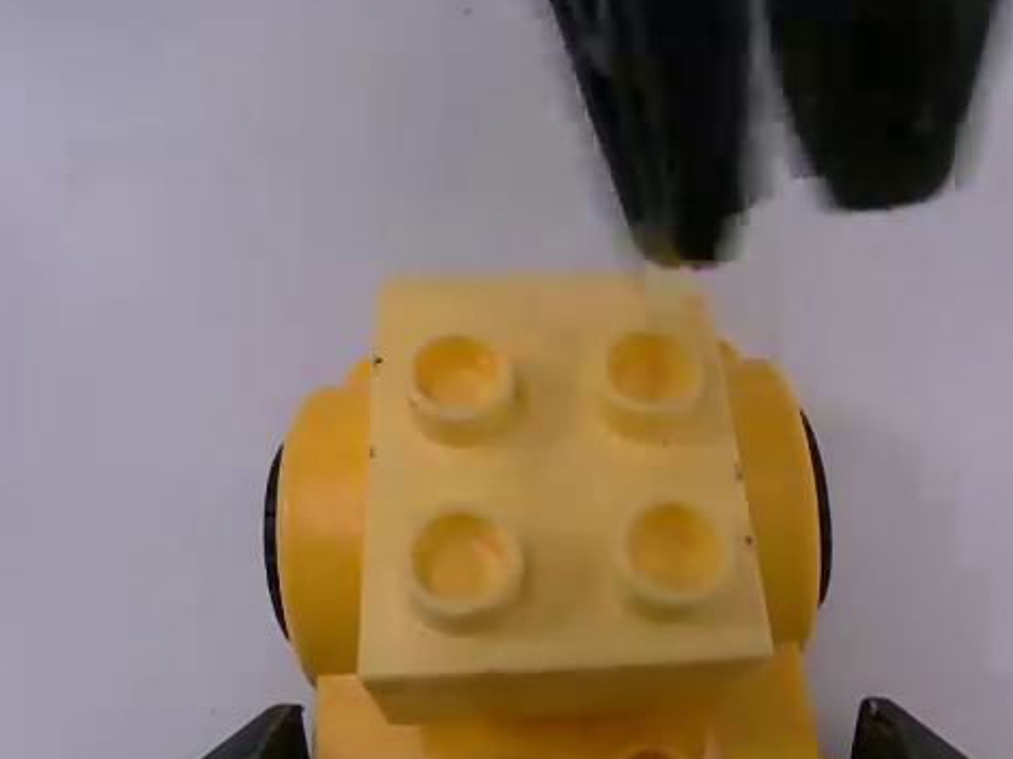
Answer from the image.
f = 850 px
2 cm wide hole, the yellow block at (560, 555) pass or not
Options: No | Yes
No
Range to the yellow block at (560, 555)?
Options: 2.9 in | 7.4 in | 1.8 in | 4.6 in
2.9 in
